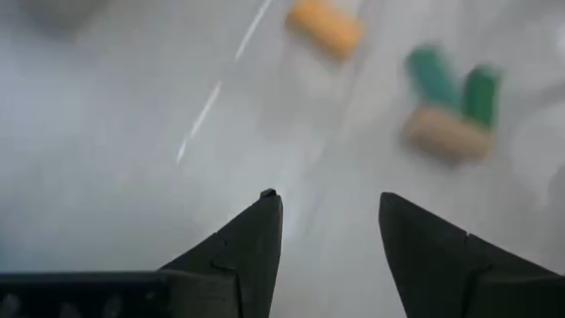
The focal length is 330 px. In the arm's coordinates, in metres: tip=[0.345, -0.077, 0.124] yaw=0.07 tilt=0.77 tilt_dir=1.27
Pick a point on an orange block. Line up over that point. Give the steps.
Orange block: at (330, 25)
Where the gripper would land: (253, 240)
Error right in the picture ≈ 0.052 m
Error up in the picture ≈ 0.180 m
Picture right, in the arm's axes = (cos(yaw), sin(yaw)) = (cos(0.07), sin(0.07)) = (0.998, 0.070)
Picture up, in the arm's axes = (-sin(yaw), cos(yaw)) = (-0.070, 0.998)
Move = error right × picture right + error up × picture up = 0.052 × (0.998, 0.070) + 0.180 × (-0.070, 0.998) = (0.039, 0.183) m
New position = tip + move = (0.345, -0.077) + (0.039, 0.183) = (0.384, 0.106) m
Length of the move = √(0.039² + 0.183²) = 0.187 m
Already lined up (within 0.02 m)? 0.187 ≥ 0.02, so no
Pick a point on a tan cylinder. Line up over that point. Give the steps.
Tan cylinder: at (453, 139)
Where the gripper would land: (253, 240)
Error right in the picture ≈ 0.163 m
Error up in the picture ≈ 0.085 m
Picture right, in the arm's axes = (cos(yaw), sin(yaw)) = (cos(0.07), sin(0.07)) = (0.998, 0.070)
Picture up, in the arm's axes = (-sin(yaw), cos(yaw)) = (-0.070, 0.998)
Move = error right × picture right + error up × picture up = 0.163 × (0.998, 0.070) + 0.085 × (-0.070, 0.998) = (0.157, 0.096) m
New position = tip + move = (0.345, -0.077) + (0.157, 0.096) = (0.502, 0.019) m
Length of the move = √(0.157² + 0.096²) = 0.184 m
Already lined up (within 0.02 m)? 0.184 ≥ 0.02, so no
